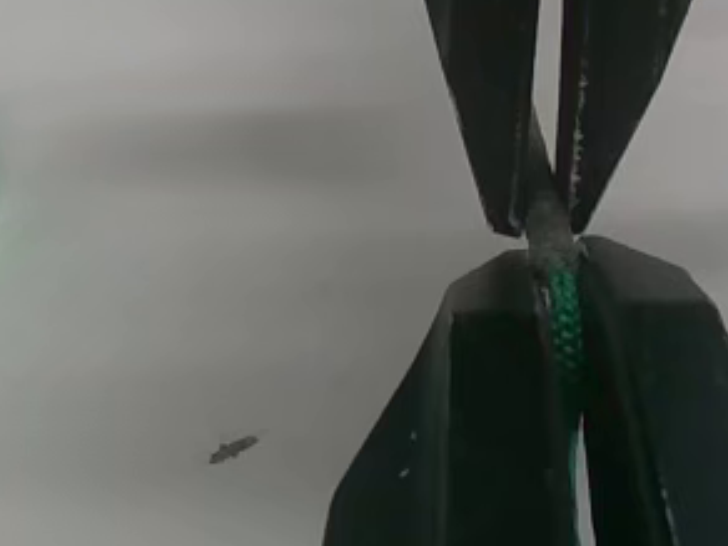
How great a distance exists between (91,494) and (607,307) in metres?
0.10

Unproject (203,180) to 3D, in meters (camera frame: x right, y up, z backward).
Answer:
(-0.030, 0.017, -0.188)

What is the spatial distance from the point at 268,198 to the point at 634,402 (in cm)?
12.2

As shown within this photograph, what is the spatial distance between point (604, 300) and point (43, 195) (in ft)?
0.45

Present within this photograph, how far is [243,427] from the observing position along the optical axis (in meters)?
0.15

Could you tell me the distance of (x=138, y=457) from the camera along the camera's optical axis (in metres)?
0.15

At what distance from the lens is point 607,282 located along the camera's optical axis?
3.25 inches

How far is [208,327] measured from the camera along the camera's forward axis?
16.8 cm

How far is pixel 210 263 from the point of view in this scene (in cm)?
17.6

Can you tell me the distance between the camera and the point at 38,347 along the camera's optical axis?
0.17 metres

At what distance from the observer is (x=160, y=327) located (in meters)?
0.17

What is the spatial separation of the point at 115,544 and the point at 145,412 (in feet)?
0.07

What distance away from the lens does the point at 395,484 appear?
7.0cm

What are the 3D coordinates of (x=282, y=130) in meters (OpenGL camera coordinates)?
(-0.016, 0.028, -0.193)

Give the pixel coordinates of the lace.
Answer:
(562, 310)
